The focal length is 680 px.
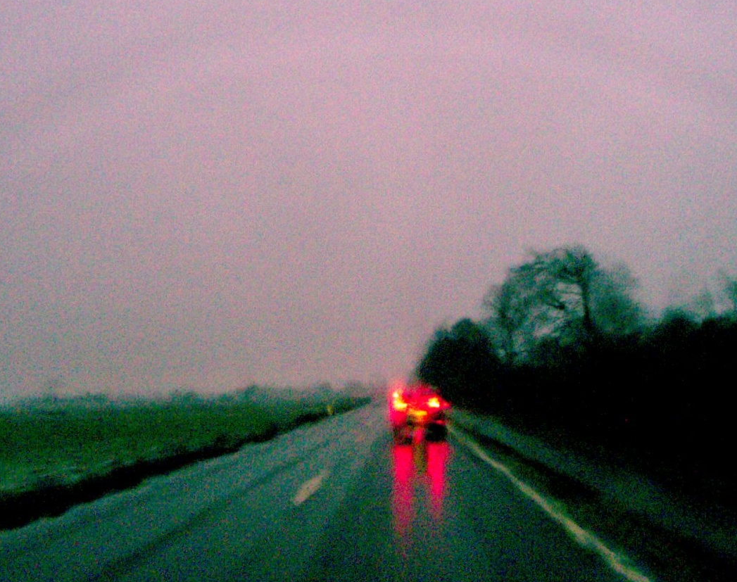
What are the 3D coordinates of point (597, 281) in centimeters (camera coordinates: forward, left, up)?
(3886, -1312, 45)

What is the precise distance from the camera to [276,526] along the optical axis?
25.7 ft

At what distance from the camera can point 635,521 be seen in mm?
8021

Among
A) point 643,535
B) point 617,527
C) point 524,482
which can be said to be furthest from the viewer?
point 524,482

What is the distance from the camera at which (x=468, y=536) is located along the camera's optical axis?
270 inches

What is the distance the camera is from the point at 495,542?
6.48m

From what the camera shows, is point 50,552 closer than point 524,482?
Yes

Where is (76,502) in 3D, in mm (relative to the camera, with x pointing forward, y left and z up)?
(11227, 4847, -3496)

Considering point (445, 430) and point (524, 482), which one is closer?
point (524, 482)

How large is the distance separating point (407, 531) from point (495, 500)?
2.53 meters

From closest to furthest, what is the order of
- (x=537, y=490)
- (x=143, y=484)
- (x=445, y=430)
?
(x=537, y=490), (x=143, y=484), (x=445, y=430)

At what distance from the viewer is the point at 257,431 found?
102 feet

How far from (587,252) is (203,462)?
90.3ft

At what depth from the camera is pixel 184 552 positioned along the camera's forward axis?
21.7 ft

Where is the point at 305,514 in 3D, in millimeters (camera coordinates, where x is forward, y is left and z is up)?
(8380, 794, -2801)

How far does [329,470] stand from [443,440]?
912 cm

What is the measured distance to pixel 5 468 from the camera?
2731 centimetres

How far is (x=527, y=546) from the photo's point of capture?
6351mm

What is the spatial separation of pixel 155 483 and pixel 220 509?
14.4ft

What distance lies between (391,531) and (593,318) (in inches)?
1379

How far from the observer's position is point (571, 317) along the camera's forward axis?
4087cm

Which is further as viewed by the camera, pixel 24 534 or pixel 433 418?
pixel 433 418

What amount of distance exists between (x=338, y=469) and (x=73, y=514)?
490 centimetres
